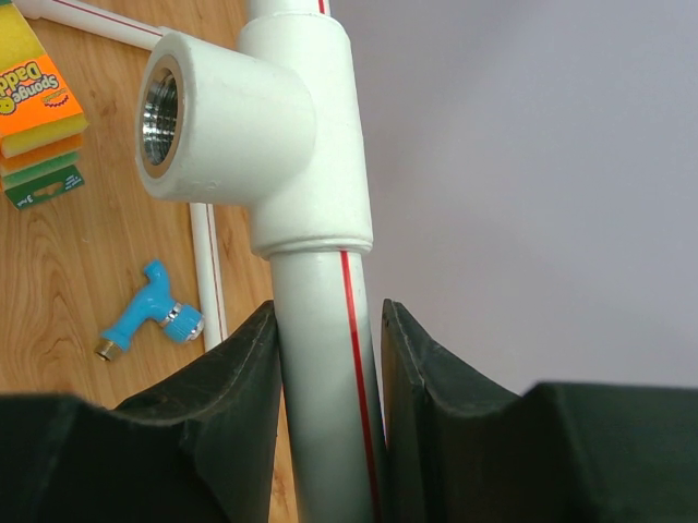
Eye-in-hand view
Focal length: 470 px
Between the surface at [159, 276] and the surface at [212, 447], the one lying at greater depth is the surface at [159, 276].
The front-to-back separation from the surface at [395, 439] back to the surface at [529, 169] is fifteen inches.
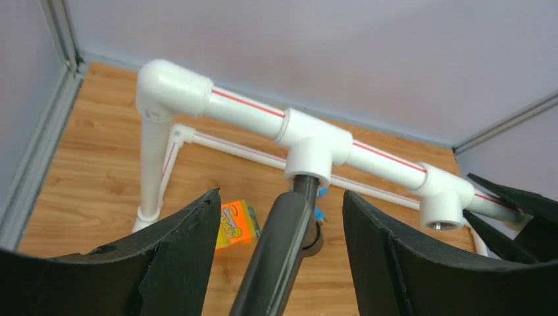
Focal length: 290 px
Between the surface at [268, 226] and the surface at [393, 201], the one lying at greater depth is the surface at [393, 201].
The front-to-back separation from the surface at [376, 284] back to the surface at [545, 147] is twenty-eight inches.
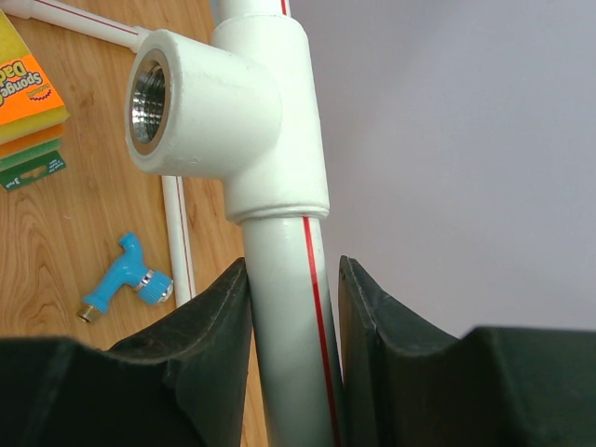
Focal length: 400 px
Between the surface at [313, 252] and the surface at [47, 395], the one lying at greater depth is the surface at [313, 252].
The front-to-back separation from the surface at [212, 296] back to the surface at [592, 34] is eleven inches.
